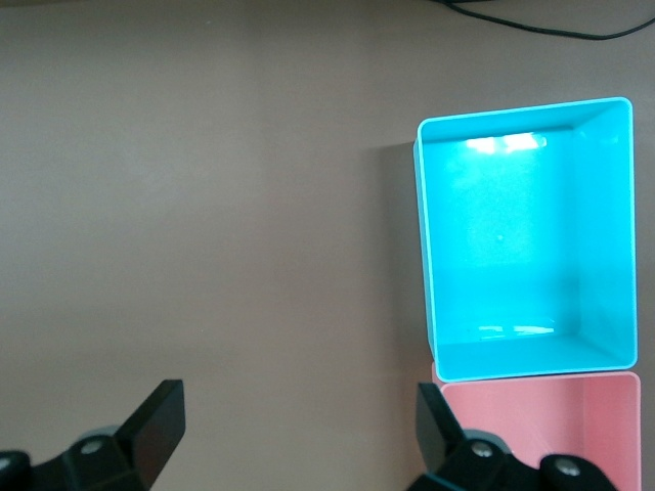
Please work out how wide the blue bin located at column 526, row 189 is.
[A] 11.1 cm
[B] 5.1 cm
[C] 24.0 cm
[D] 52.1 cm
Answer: [C]
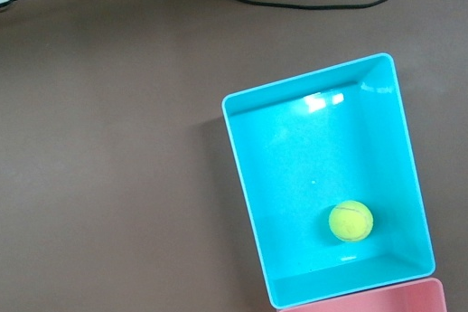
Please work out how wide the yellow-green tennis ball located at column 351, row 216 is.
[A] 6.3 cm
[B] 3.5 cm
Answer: [A]
